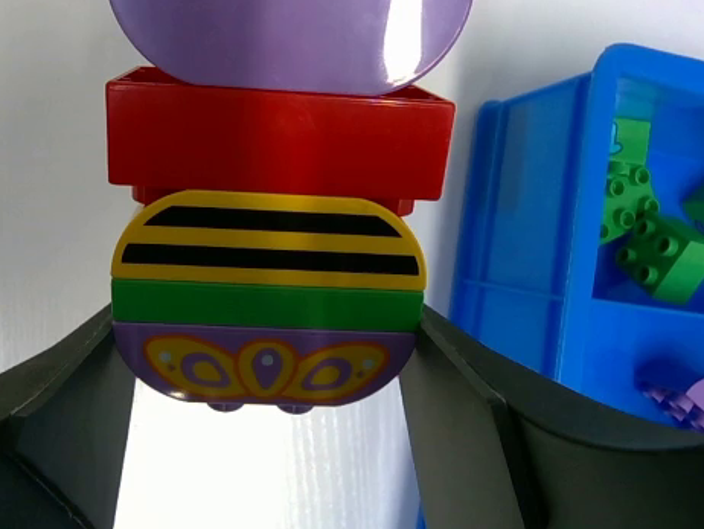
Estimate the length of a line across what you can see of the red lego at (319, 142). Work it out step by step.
True size ≈ 6.4 cm
Endpoints: (109, 133), (447, 149)
Size in the image = √((447 - 109)² + (149 - 133)²) = 338 px
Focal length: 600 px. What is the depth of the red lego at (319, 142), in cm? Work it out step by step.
Depth = focal length × true size / size in the image = 600 × 6.4 / 338 = 11.4 cm
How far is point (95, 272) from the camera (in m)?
0.245
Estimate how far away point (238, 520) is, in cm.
26.0
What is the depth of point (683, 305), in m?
0.304
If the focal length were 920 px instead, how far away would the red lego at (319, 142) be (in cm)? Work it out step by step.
Depth = focal length × true size / size in the image = 920 × 6.4 / 338 = 17.4 cm
